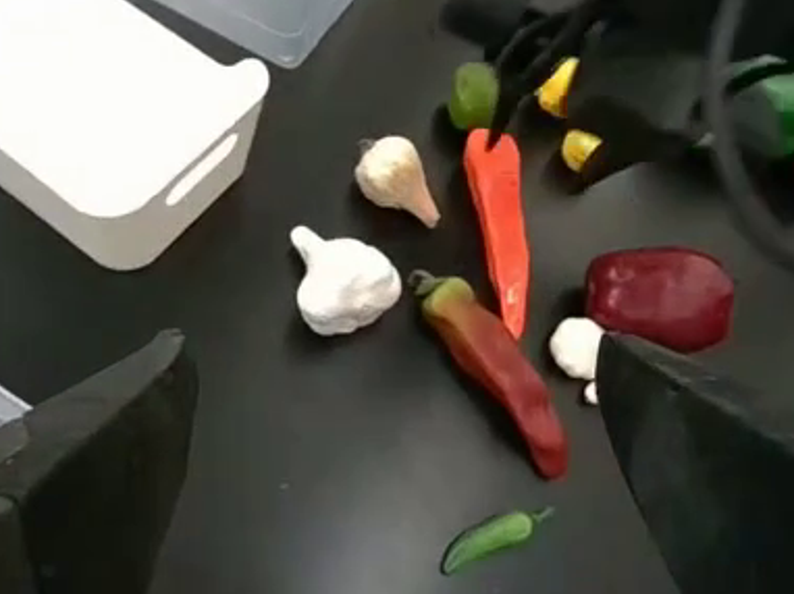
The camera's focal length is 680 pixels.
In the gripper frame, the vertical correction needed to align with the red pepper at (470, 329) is 12 centimetres down.
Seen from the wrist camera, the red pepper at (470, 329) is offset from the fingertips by 6 centimetres to the right.
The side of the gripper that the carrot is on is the right.
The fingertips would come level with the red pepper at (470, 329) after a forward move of 25 centimetres.
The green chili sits 29 centimetres from the gripper's fingertips.
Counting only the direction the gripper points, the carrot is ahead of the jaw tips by 34 centimetres.
